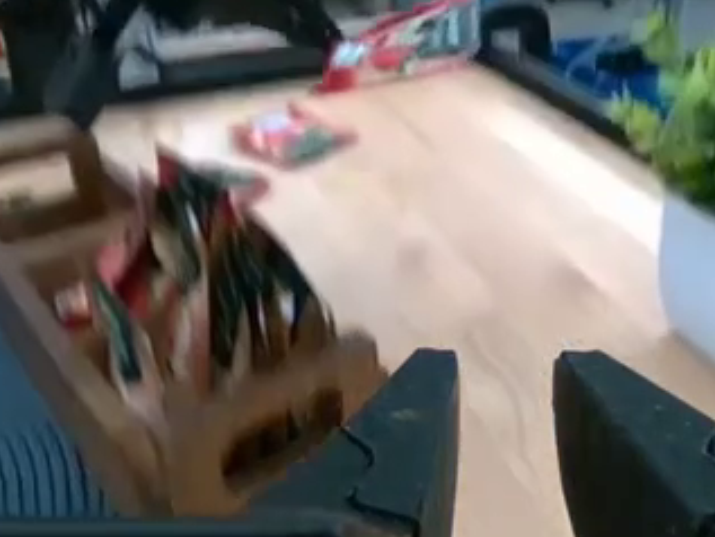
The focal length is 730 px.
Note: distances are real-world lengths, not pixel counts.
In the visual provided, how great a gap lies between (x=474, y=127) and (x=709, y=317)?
0.287 meters

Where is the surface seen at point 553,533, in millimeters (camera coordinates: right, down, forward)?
(64, 85, 231)

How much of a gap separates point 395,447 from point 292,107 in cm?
53.5

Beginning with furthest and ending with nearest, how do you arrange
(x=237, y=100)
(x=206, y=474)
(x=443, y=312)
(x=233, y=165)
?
(x=237, y=100)
(x=233, y=165)
(x=443, y=312)
(x=206, y=474)

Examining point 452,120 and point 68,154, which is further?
point 452,120

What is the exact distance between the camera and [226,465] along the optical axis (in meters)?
0.208

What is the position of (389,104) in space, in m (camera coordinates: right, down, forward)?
(0.027, -0.133, 0.584)

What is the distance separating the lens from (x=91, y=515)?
0.830ft

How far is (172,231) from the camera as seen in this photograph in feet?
0.833

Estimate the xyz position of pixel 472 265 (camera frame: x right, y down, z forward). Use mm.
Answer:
(60, -2, 372)

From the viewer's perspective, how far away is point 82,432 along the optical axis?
256 millimetres

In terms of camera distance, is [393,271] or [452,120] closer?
[393,271]

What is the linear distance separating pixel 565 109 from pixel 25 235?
37.8cm

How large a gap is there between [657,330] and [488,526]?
13.3 cm

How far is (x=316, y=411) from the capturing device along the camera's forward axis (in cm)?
22.0

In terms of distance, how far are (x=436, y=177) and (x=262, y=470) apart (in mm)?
284

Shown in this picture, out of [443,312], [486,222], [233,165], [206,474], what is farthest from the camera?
[233,165]

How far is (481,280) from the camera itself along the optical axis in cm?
35.9

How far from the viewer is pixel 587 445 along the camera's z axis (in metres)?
0.086

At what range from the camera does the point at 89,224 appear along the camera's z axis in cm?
38.9

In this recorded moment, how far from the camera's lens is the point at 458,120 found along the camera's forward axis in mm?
547

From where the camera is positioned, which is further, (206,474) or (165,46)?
(165,46)

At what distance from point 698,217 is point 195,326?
0.610 ft
